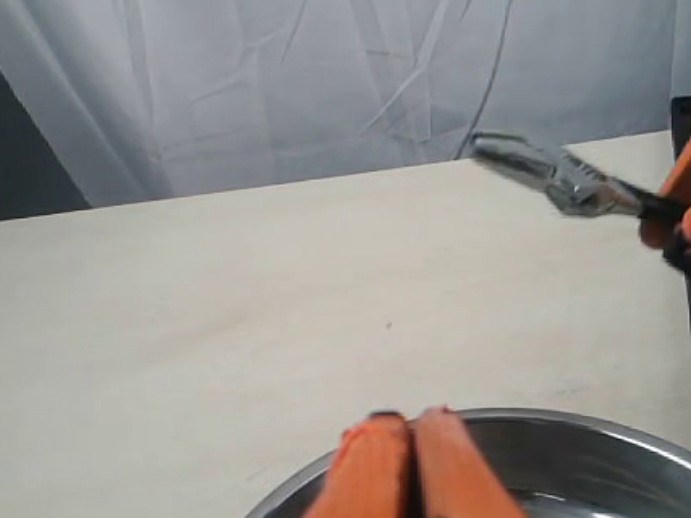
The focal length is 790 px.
Query: Tell me if the surface at (20,185) is nearer to the camera than 20 in.
(A) Yes (B) No
Result: (B)
Query: Which has the larger distance to the camera, the surface at (640,420) or the surface at (442,12)?
(A) the surface at (640,420) (B) the surface at (442,12)
Result: (B)
Query: So which is further, the surface at (390,496) or the surface at (146,162)?
(A) the surface at (146,162) (B) the surface at (390,496)
Result: (A)
Query: How much distance separates the camera from the surface at (209,426)?
(A) 10.9 in (B) 40.9 in (C) 17.0 in (D) 26.4 in
Result: (C)
Query: What distance is the surface at (141,251) from the camera at?
(A) 105.3 in (B) 10.6 in (C) 49.1 in (D) 22.9 in
Result: (D)
Query: Checking: how far is the surface at (141,251) from the surface at (146,162)?
(A) 4.0 in (B) 6.6 in
Result: (B)
